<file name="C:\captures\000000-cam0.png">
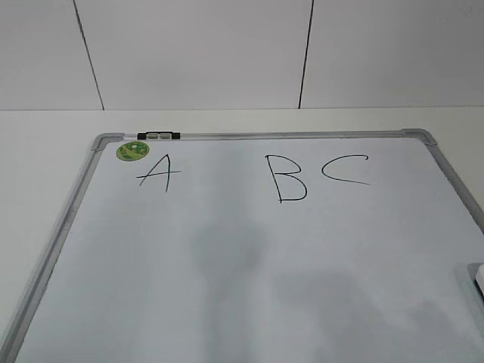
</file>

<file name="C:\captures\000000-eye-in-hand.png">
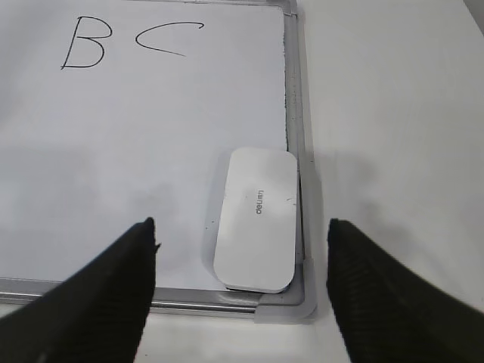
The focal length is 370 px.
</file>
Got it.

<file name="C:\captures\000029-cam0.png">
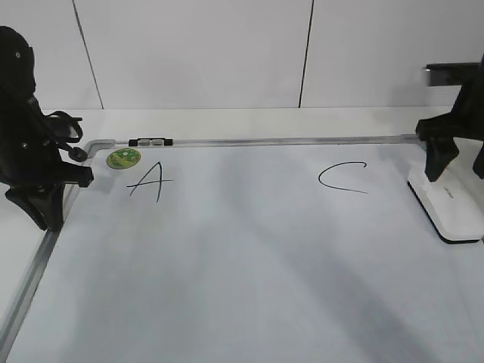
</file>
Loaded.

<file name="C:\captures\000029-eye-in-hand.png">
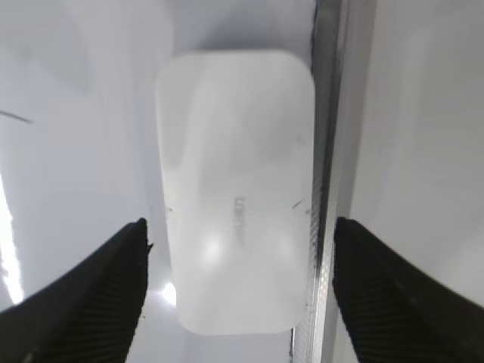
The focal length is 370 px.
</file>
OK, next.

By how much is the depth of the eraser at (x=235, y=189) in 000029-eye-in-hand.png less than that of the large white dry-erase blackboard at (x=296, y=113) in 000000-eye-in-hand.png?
0.272 m
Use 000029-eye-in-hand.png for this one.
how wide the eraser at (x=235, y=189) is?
About 0.058 m
